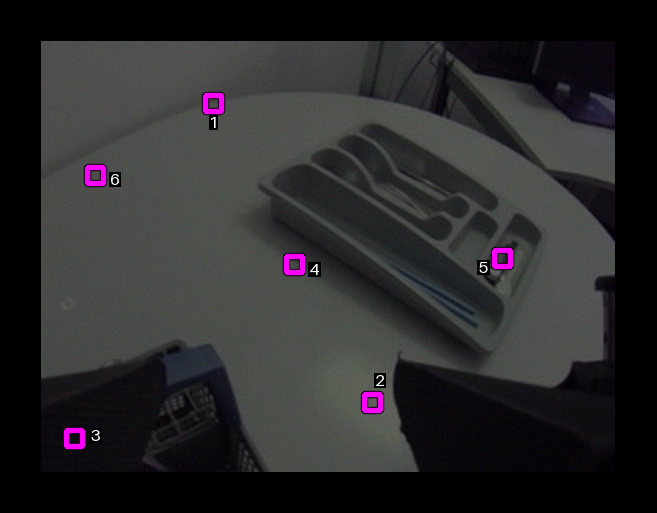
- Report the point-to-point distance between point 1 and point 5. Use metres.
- Around 0.608 meters, point to point.
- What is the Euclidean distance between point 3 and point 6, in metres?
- 0.652 meters
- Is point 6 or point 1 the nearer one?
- Point 6 is the nearer one.
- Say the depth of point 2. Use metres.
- Its depth is about 0.425 meters.
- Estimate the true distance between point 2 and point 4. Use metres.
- Just about 0.201 meters.
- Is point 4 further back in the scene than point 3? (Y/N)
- Y
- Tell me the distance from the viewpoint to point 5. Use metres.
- About 0.607 meters.
